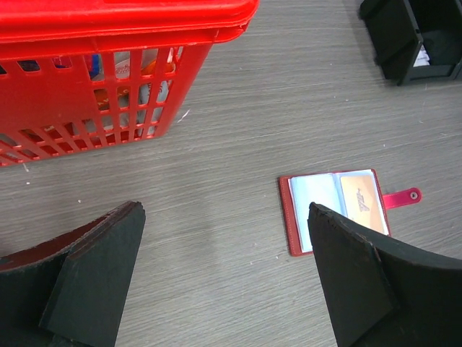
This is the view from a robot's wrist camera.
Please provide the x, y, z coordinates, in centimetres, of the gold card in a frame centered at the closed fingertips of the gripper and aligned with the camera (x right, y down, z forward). [18.6, 2.4, 24.3]
